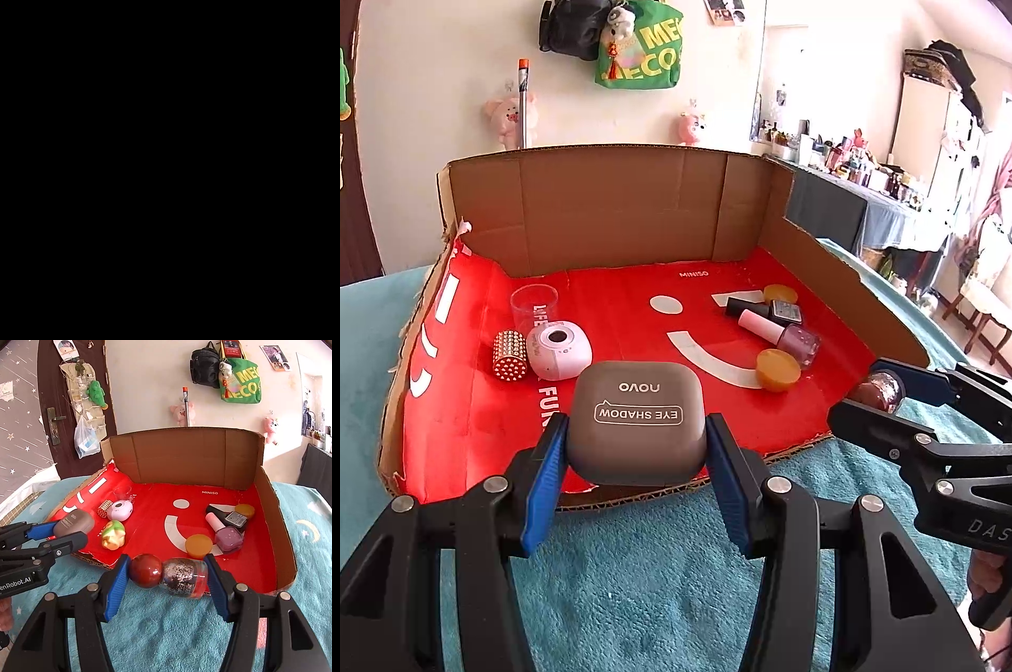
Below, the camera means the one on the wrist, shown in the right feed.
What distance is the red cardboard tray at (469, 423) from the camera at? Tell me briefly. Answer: 17.8 centimetres.
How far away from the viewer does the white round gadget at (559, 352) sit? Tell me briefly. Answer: 22.1 centimetres or so.
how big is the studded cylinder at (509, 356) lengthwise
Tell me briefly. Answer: Around 3.8 centimetres, longest side.
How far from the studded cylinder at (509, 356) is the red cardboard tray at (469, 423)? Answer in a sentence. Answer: It comes to 5.6 centimetres.
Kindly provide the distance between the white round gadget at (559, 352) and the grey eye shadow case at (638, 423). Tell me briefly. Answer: About 12.8 centimetres.
